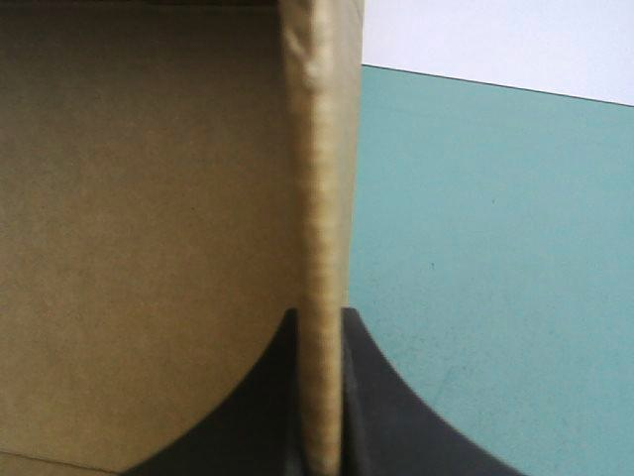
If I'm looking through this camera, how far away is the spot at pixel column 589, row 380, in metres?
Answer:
About 0.388 m
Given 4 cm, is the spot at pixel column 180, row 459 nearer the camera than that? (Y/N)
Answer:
N
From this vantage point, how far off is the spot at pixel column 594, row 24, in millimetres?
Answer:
About 513 mm
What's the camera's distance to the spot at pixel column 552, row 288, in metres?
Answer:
About 0.424 m
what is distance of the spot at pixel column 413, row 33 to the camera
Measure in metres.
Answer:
About 0.543 m
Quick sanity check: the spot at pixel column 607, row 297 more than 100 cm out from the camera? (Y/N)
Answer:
N
